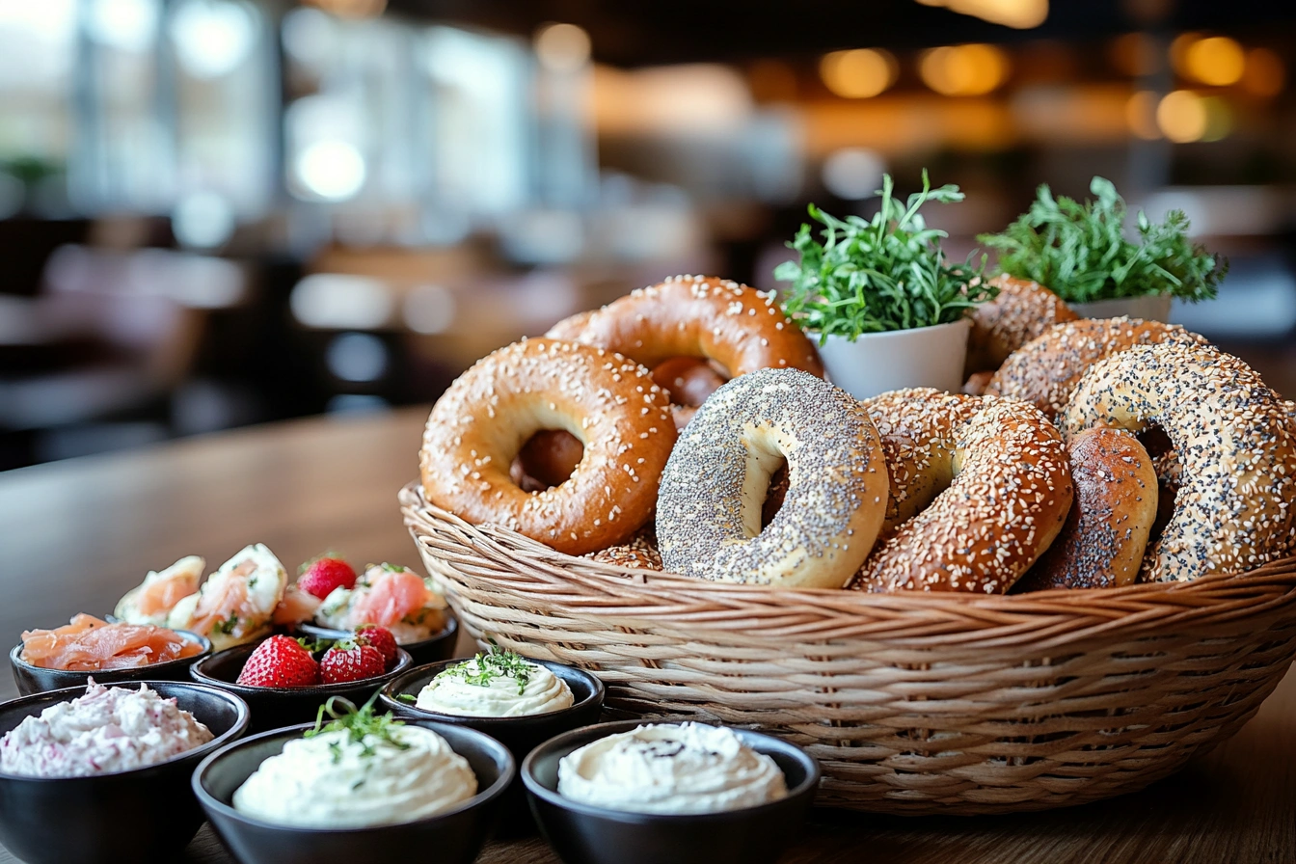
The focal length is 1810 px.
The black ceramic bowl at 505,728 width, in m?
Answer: 0.077 metres
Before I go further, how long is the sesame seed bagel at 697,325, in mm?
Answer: 115 millimetres
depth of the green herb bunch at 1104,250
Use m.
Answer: 0.895 metres
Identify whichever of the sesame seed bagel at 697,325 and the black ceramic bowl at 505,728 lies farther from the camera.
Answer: the sesame seed bagel
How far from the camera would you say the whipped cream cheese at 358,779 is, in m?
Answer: 0.573 metres
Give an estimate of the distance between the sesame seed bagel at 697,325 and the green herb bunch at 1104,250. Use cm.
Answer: 22.2 centimetres
